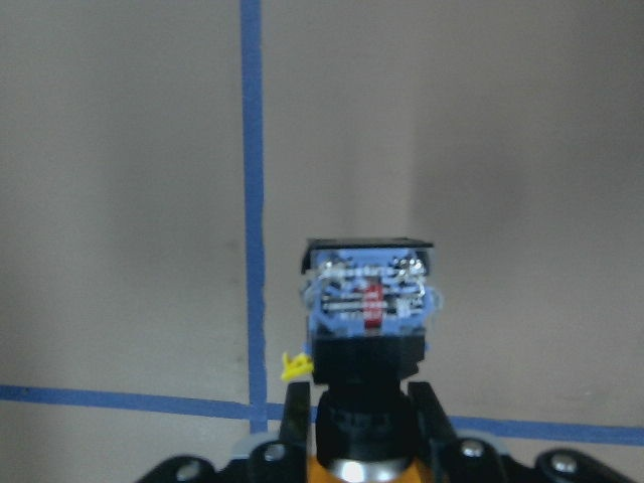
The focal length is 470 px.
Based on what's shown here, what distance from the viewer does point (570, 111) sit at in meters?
0.20

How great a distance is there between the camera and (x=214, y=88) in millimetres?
219

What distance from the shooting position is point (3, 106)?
9.30 inches

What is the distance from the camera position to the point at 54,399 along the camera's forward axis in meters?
0.26

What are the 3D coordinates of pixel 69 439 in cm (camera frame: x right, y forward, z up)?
(-14.2, 26.1, -11.0)

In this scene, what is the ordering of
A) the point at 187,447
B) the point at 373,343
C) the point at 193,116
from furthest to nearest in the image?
the point at 187,447, the point at 193,116, the point at 373,343

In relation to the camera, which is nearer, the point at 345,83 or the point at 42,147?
the point at 345,83

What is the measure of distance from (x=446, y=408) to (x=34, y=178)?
238mm

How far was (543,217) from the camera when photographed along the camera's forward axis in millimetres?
208

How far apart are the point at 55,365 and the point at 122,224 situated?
0.09 m

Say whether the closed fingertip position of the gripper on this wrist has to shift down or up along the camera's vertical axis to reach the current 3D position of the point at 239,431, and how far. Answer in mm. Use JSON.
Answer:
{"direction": "down", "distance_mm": 41}

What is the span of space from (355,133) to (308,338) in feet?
0.32

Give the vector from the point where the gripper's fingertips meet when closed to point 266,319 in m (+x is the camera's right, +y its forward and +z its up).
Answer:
(-0.041, 0.073, 0.020)

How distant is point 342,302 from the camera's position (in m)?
0.12

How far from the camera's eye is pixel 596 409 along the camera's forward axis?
0.22 meters

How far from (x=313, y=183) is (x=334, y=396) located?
0.12 meters

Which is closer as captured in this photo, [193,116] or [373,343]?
[373,343]

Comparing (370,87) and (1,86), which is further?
(1,86)

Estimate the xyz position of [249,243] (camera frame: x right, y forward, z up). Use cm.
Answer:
(-3.6, 22.9, 0.0)

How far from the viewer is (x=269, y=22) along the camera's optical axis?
0.694ft

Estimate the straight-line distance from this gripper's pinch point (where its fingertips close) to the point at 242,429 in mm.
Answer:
108

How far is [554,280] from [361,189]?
0.10 metres

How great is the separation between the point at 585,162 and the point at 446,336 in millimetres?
98

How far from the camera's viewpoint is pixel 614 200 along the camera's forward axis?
0.20 meters

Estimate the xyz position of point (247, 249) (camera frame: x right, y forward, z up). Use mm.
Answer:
(-37, 230, -3)

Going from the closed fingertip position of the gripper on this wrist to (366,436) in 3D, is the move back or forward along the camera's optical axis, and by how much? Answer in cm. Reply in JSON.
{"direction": "back", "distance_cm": 3.9}

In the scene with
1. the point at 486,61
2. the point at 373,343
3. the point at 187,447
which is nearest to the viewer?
the point at 373,343
